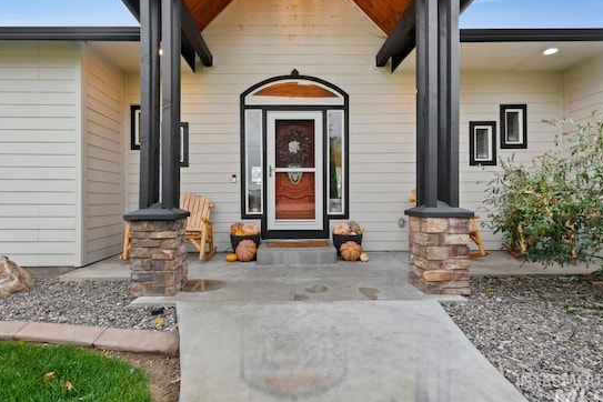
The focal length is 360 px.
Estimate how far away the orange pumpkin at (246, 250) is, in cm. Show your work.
Edges: (246, 239), (246, 262)
True size ~ 29.2 cm
Size in pixels = 262 - 239 = 23 px
Depth = focal length * true size / size in pixels = 360 * 29.2 / 23 = 457.0 cm
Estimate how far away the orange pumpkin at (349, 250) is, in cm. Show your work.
Edges: (339, 251), (362, 251)
True size ~ 29.6 cm
Size in pixels = 362 - 339 = 23 px
Depth = focal length * true size / size in pixels = 360 * 29.6 / 23 = 463.3 cm
